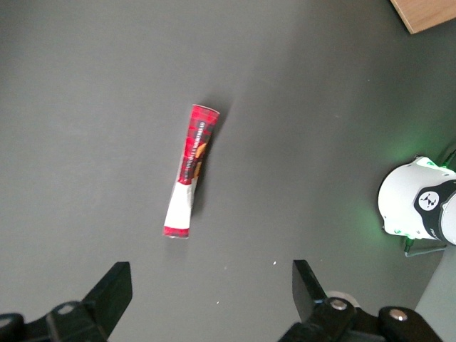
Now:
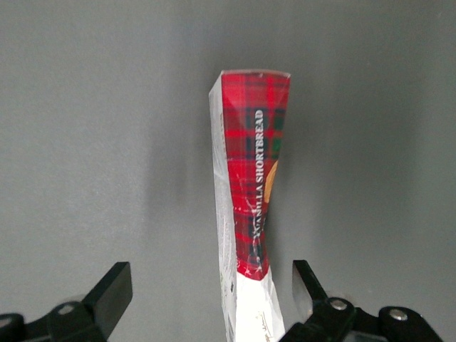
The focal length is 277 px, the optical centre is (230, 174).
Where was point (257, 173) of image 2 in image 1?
[194, 144]
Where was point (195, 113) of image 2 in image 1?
[183, 114]
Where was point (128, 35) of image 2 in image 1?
[163, 70]
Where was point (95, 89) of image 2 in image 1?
[140, 89]
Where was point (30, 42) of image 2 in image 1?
[119, 60]
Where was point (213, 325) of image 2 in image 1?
[160, 224]
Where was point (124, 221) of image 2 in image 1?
[133, 154]
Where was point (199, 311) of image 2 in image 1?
[155, 214]
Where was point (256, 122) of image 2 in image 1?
[200, 126]
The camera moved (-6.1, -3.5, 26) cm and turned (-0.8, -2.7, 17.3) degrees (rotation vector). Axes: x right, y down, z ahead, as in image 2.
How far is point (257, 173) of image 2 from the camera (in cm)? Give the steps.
Match in image 1: (194, 144)
Lens distortion: small
With the camera's turn undone = (194, 144) rotated by (0.8, 2.7, -17.3) degrees = (199, 150)
Parallax in x = 199 - 257 = -58 px
Pixels from centre = 199 - 230 = -31 px
Depth = (focal length * move right - pixels from centre * move ahead) / parallax = (277 * (-6.1) - (-31) * 26) / (-58) = (-1689.7 - (-806)) / (-58) = -883.7 / (-58) = 15.2 cm
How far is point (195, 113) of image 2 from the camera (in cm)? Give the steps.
Match in image 1: (183, 114)
Lens distortion: small
With the camera's turn undone = (183, 114) rotated by (0.8, 2.7, -17.3) degrees = (180, 125)
Parallax in x = 180 - 195 = -15 px
Pixels from centre = 180 - 230 = -50 px
Depth = (focal length * move right - pixels from centre * move ahead) / parallax = (277 * (-6.1) - (-50) * 26) / (-15) = (-1689.7 - (-1300)) / (-15) = -389.7 / (-15) = 26.0 cm
